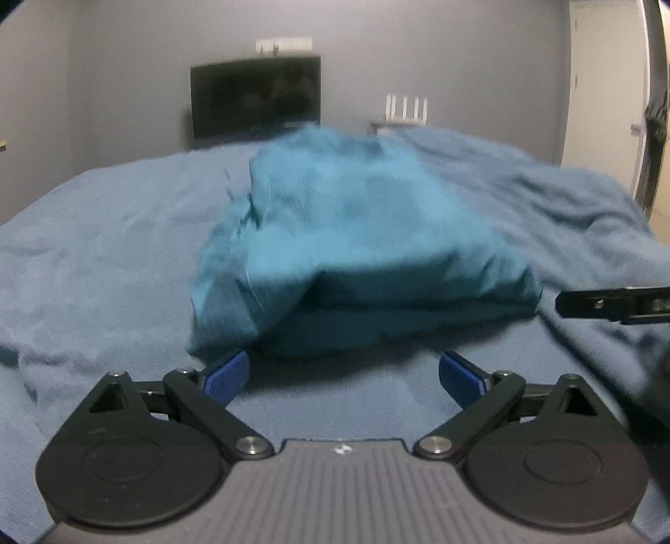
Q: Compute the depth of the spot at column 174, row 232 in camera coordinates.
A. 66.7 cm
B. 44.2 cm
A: B. 44.2 cm
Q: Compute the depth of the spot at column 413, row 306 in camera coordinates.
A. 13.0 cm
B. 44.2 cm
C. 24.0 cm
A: C. 24.0 cm
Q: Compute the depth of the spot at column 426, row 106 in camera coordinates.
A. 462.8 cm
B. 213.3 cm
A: B. 213.3 cm
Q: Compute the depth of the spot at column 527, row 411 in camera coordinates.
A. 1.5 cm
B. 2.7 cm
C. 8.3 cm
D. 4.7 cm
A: C. 8.3 cm
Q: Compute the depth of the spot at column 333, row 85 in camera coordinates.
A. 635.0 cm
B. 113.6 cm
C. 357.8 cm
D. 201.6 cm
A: D. 201.6 cm
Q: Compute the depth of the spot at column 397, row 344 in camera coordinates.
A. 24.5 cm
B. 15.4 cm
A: A. 24.5 cm
